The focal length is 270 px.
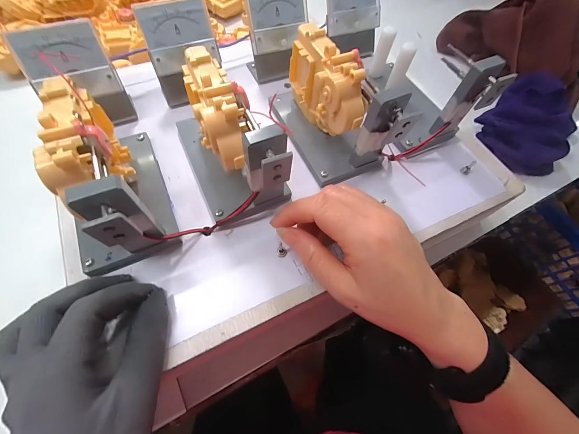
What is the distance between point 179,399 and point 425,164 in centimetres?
31.3

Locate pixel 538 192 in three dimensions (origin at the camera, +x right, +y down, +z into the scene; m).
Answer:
(0.322, -0.032, 0.352)

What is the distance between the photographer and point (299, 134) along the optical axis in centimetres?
27.1

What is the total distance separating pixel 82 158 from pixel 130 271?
8.5 centimetres

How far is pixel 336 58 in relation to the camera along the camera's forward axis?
0.687 feet

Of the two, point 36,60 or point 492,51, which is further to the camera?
point 492,51

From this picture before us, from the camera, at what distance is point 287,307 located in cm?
20.2

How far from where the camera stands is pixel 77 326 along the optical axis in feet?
0.50

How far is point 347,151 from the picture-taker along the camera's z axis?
0.853ft

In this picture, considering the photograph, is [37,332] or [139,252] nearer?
[37,332]

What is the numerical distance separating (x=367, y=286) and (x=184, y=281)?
134mm

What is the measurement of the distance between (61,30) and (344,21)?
27.1 cm

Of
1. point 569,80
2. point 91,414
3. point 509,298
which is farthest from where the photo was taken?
point 509,298

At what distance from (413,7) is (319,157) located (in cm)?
56.8

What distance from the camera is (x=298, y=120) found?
0.28 m

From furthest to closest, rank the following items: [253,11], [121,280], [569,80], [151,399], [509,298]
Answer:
1. [509,298]
2. [569,80]
3. [253,11]
4. [121,280]
5. [151,399]

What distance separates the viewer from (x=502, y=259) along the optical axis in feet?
3.12

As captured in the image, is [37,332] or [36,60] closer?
[37,332]

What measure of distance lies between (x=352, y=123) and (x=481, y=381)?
0.684 ft

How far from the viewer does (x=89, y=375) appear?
150mm

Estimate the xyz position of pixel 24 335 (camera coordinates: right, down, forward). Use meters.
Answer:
(-0.150, 0.067, 0.155)

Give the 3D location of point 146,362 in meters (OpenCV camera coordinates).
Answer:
(-0.088, 0.089, 0.168)

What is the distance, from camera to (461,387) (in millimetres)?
194
